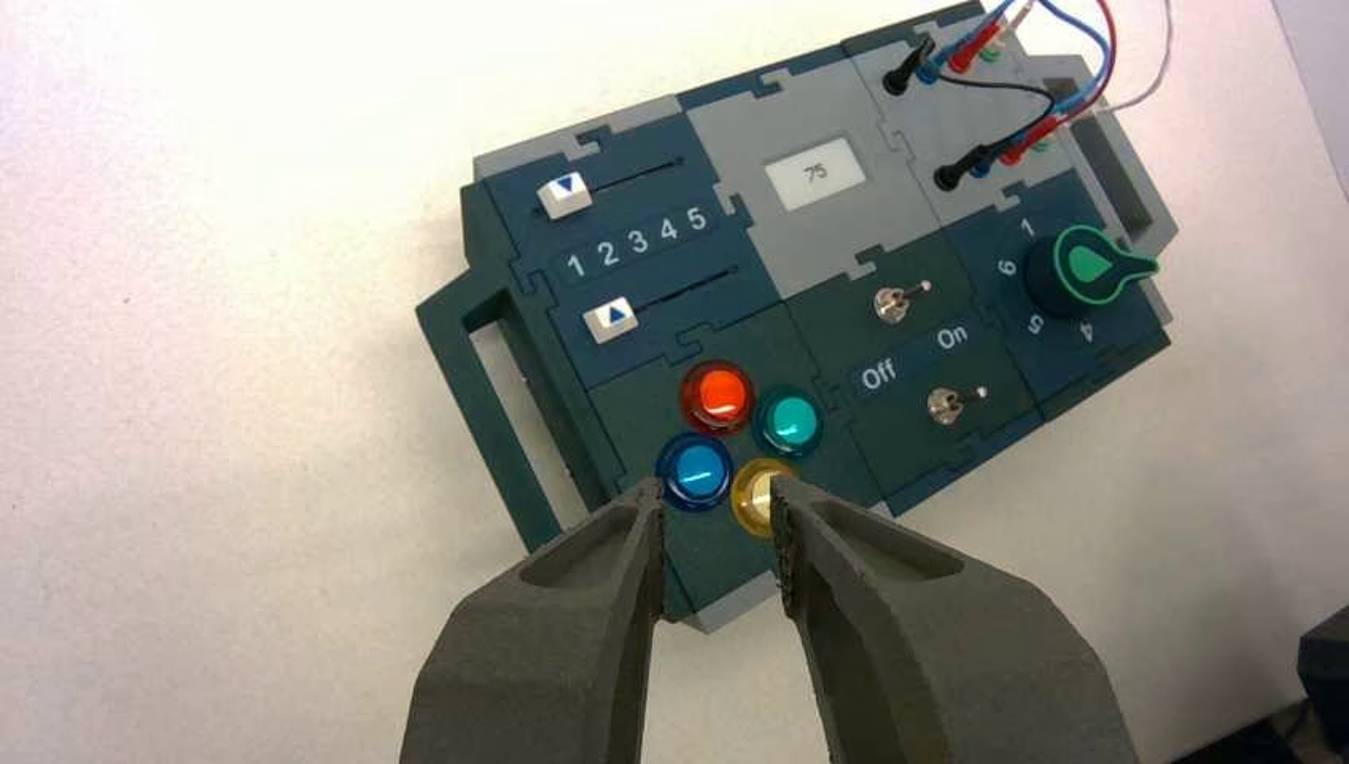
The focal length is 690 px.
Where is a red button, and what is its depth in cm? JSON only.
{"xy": [718, 390], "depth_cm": 28.9}
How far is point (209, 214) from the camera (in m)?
0.341
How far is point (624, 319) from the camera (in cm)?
27.8
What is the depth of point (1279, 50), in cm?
56.4
